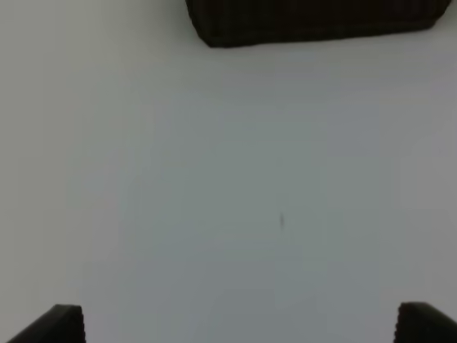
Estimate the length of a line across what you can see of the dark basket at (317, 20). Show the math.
Physical size ≈ 22.3 cm
Edges: (193, 24), (434, 24)
Size in pixels = 434 − 193 = 241 px
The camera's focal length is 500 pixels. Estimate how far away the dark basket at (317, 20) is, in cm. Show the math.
Distance from the camera = focal length × physical size ÷ size in pixels = 500 × 22.3 ÷ 241 = 46.3 cm
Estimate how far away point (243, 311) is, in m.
0.334
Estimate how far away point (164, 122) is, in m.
0.422
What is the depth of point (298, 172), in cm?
39.3
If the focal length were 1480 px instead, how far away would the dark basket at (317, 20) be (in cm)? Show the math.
Distance from the camera = focal length × physical size ÷ size in pixels = 1480 × 22.3 ÷ 241 = 136.9 cm
